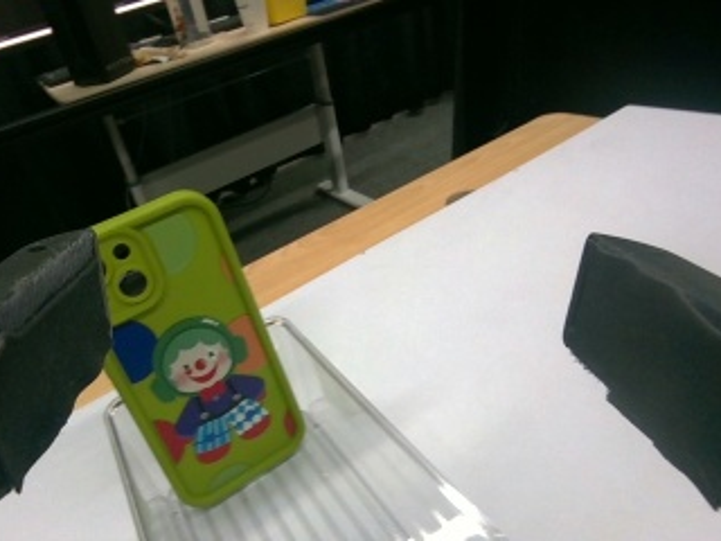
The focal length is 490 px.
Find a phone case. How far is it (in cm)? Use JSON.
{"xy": [194, 368], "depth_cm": 23.4}
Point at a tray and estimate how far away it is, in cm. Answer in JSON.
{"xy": [357, 490], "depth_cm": 24.8}
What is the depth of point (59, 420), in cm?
7.6
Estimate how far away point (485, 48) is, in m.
1.347
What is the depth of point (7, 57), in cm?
122.2
